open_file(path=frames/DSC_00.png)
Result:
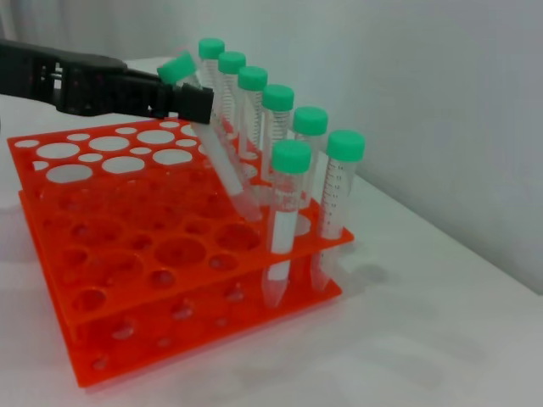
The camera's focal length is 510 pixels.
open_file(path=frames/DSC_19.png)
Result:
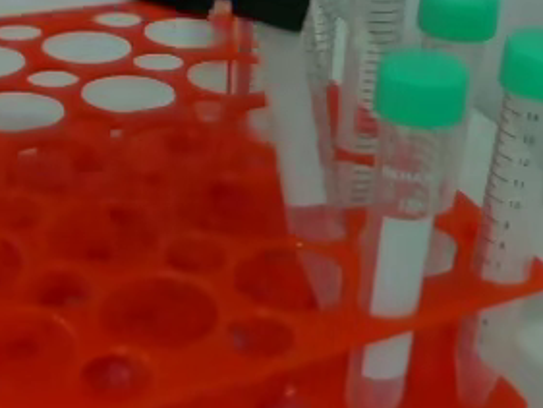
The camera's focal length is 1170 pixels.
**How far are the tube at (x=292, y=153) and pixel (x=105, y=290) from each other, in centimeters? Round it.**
Roughly 6 cm

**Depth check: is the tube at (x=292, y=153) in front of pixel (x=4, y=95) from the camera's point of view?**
Yes

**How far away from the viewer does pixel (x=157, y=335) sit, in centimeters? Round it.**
Roughly 30 cm

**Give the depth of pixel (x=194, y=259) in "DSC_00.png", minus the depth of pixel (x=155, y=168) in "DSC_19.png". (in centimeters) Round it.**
-5 cm

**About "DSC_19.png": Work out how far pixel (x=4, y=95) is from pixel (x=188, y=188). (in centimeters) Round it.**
Roughly 10 cm

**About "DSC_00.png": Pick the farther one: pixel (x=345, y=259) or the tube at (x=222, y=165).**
Pixel (x=345, y=259)

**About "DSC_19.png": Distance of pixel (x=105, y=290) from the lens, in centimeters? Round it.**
Roughly 30 cm

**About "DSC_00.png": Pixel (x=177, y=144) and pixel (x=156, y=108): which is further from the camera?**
Pixel (x=177, y=144)

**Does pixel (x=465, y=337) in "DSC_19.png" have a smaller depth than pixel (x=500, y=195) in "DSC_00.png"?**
Yes

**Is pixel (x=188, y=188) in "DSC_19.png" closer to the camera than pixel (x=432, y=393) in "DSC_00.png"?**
No

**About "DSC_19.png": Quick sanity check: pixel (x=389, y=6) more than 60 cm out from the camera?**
No

